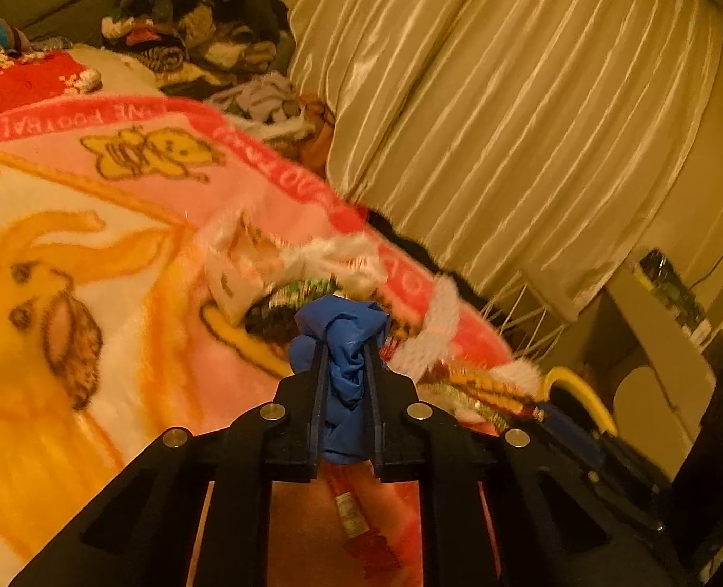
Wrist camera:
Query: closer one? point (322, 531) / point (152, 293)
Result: Point (322, 531) is closest.
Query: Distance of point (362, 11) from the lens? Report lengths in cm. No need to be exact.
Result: About 112 centimetres.
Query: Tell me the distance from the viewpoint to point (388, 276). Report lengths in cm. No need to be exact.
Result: Around 39 centimetres.
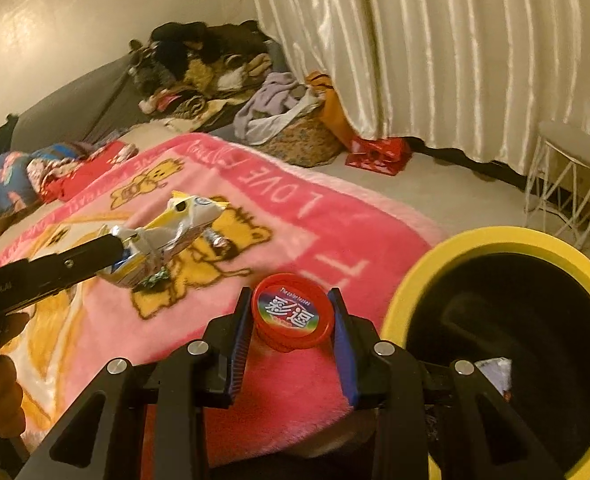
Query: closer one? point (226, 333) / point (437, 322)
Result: Point (226, 333) is closest.
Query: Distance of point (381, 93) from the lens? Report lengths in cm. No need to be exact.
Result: About 123 centimetres.
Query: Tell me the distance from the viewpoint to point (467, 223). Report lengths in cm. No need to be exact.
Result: Around 97 centimetres.
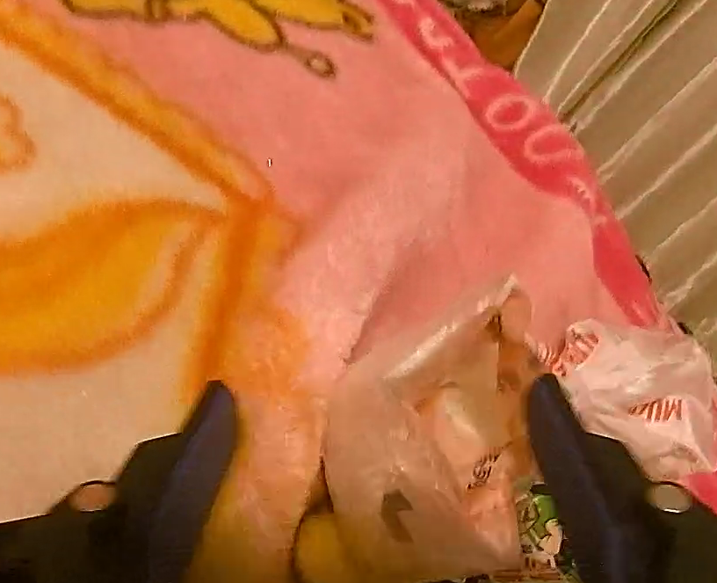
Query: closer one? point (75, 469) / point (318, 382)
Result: Point (75, 469) is closest.
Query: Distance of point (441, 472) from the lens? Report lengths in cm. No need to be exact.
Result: About 11 centimetres.
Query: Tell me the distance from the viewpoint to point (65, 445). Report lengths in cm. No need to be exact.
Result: Around 11 centimetres.
